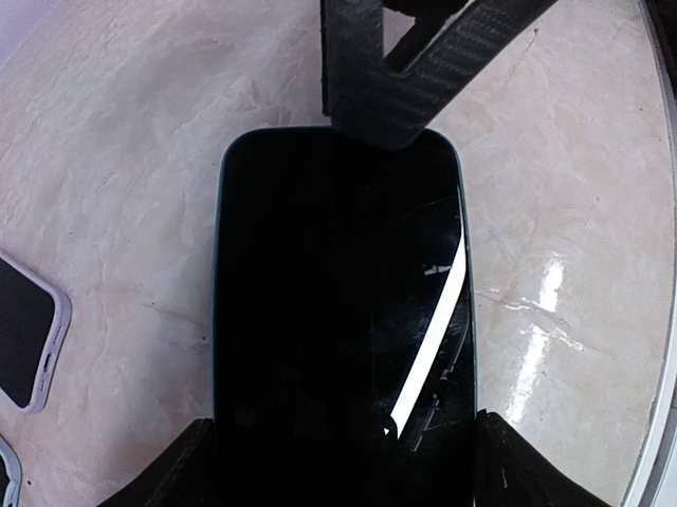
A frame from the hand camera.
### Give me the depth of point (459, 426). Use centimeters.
8.9 centimeters or so.

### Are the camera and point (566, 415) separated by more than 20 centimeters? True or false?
False.

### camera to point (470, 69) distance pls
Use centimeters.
6.2 centimeters or so.

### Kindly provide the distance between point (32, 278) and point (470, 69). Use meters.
Around 0.233 meters, point to point.

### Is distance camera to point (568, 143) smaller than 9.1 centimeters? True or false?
False.

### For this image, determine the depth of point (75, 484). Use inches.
It's about 5.3 inches away.

